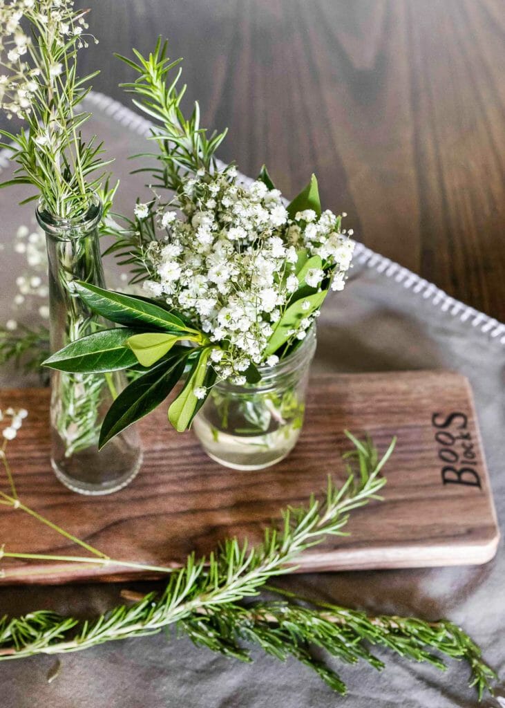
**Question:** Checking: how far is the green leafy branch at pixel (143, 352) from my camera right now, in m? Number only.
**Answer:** 0.606

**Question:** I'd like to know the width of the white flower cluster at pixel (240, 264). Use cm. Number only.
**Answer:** 10.7

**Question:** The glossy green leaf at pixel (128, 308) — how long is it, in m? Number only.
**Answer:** 0.062

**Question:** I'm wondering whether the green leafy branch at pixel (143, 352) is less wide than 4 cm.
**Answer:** No.

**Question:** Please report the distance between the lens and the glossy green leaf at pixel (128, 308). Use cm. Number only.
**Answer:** 62.1

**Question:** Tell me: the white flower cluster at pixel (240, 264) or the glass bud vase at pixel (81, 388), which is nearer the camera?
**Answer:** white flower cluster

